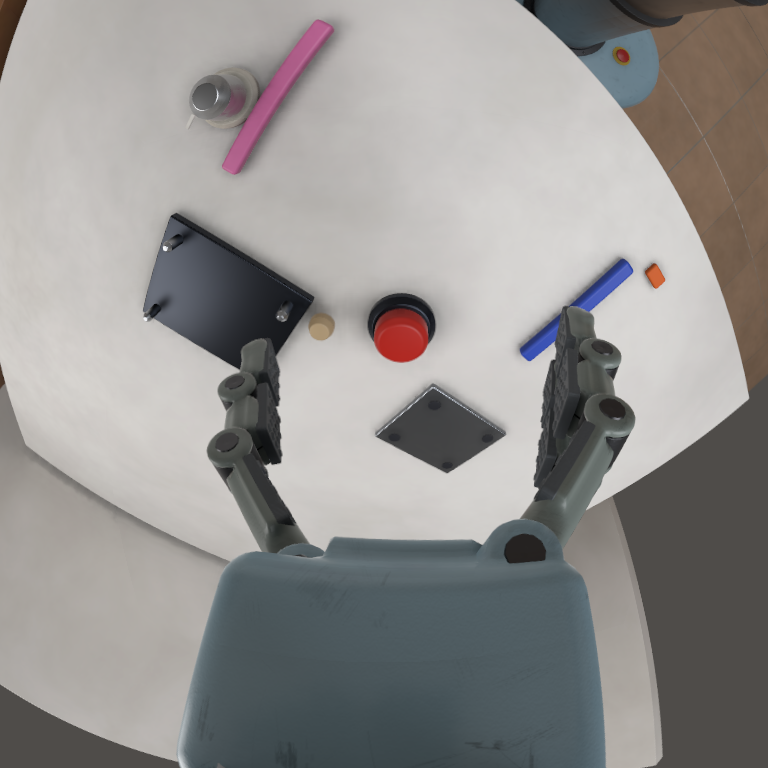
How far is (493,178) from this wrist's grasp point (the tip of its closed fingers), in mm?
223

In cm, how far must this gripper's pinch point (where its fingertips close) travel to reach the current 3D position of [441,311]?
22.9

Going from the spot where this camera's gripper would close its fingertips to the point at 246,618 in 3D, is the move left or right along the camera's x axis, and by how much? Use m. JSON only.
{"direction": "left", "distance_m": 0.034}

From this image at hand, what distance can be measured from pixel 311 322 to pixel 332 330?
22 millimetres

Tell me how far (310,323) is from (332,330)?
0.02 meters

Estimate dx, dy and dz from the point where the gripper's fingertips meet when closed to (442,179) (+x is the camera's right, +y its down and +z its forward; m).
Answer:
(0.039, -0.165, 0.126)

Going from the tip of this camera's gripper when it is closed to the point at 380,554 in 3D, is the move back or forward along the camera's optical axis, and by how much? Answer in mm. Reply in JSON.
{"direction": "back", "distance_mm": 86}

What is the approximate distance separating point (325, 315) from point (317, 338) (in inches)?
0.95

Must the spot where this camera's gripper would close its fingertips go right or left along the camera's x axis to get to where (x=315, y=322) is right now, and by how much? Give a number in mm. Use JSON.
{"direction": "left", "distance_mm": 78}

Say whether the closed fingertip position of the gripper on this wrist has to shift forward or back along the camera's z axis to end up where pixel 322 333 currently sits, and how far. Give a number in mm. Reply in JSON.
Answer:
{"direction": "forward", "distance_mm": 197}

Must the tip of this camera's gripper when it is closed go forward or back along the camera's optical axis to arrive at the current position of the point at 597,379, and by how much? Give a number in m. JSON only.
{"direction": "back", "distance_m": 0.054}

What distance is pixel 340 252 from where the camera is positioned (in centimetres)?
32.4

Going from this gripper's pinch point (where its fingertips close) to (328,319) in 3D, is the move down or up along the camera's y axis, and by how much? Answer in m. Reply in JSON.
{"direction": "up", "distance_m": 0.050}

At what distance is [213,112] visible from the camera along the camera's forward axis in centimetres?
19.9

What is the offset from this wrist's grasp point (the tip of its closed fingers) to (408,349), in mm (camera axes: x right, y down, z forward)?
(12, -21, 201)

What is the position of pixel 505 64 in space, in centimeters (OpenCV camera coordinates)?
(10.0, -26.2, 19.4)

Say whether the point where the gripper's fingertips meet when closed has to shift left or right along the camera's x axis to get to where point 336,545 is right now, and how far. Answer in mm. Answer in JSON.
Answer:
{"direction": "left", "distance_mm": 21}

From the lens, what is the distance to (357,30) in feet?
0.60

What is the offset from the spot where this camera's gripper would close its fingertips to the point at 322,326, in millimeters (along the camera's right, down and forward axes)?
(-71, -42, 191)

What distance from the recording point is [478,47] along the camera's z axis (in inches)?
7.38
